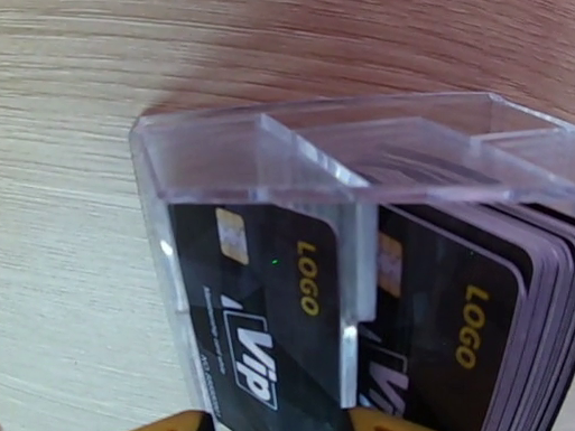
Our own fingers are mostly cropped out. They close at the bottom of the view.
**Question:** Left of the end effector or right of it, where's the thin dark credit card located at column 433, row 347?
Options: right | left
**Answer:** right

